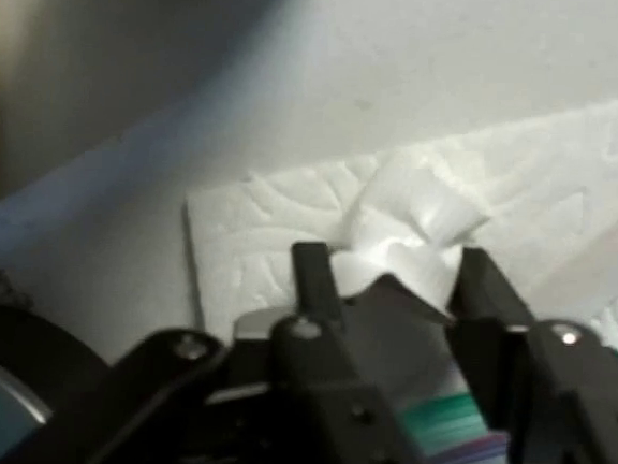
Input: I need to know if the paper towel located at x=266, y=240 is closer than 0.082 meters to the camera. Format: JSON
Output: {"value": false}
Input: Checking: how far is the surface at x=148, y=180 from my camera right now (m)? Round it. Format: JSON
Output: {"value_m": 0.20}
Input: Is the surface at x=261, y=91 more than 0.3 meters from where the picture was taken? Format: JSON
Output: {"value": false}
Input: What depth would a depth sensor at the camera report for the surface at x=177, y=93 (m)? Round it. Format: JSON
Output: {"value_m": 0.19}
Input: In this picture, how far from the camera is the surface at x=416, y=120 (m)? Round it. Format: JSON
Output: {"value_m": 0.18}
